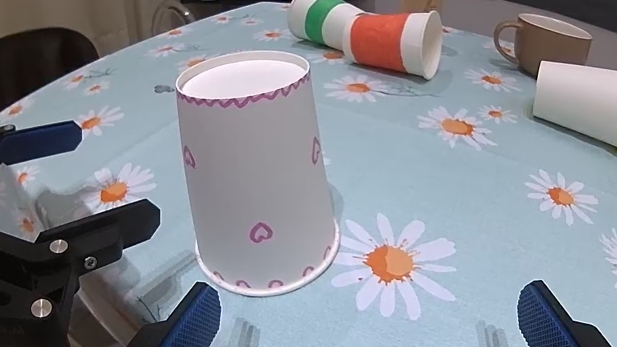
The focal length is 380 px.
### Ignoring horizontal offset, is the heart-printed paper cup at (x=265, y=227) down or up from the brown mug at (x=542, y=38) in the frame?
Down.

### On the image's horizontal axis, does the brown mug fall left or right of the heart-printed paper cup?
Right.

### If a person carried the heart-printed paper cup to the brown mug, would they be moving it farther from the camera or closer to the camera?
Farther.

